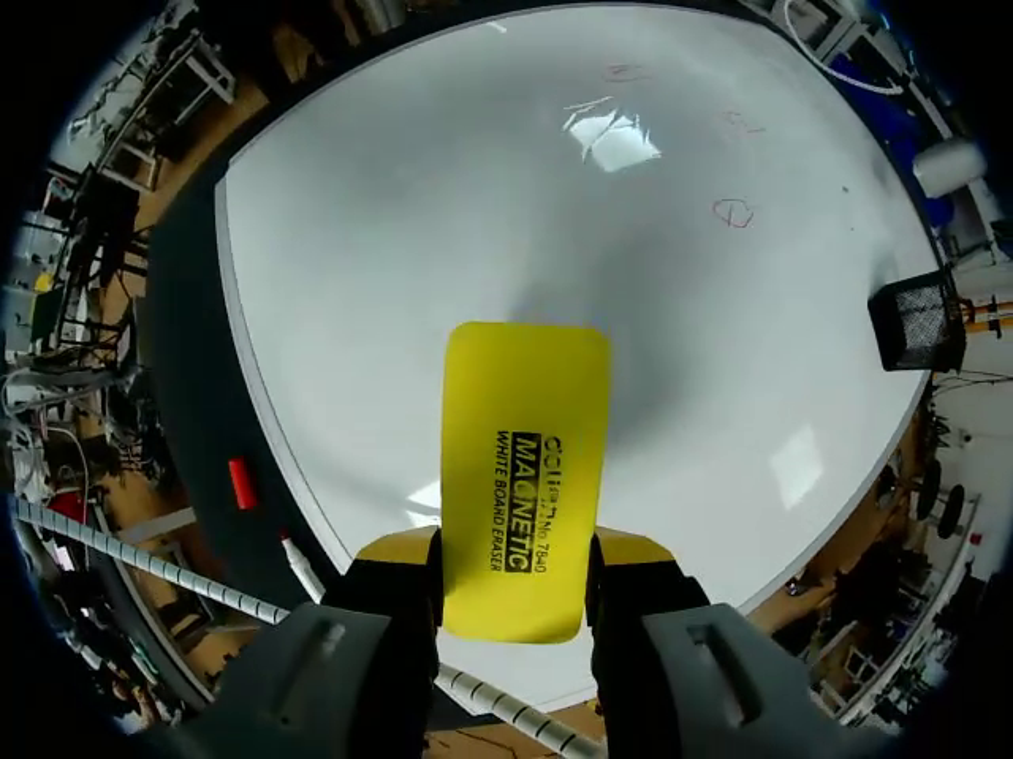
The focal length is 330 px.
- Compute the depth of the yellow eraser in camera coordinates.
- 9 centimetres.
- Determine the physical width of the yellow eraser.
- Probably around 4 centimetres.
